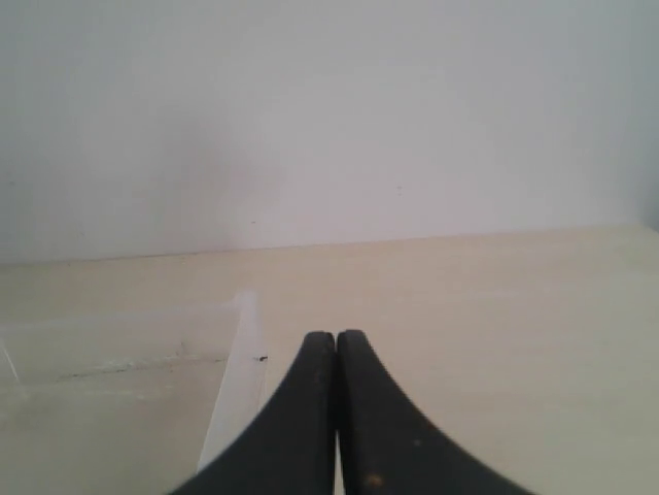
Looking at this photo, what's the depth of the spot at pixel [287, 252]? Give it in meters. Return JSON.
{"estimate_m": 0.696}
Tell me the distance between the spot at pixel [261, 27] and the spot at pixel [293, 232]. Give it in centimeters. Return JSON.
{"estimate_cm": 26.5}
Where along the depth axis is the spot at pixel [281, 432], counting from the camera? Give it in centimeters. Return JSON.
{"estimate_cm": 7.6}
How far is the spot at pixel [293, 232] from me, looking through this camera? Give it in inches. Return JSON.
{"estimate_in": 27.4}
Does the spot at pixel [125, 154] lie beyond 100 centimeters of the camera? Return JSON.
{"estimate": false}
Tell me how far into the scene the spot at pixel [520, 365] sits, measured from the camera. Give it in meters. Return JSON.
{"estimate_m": 0.433}
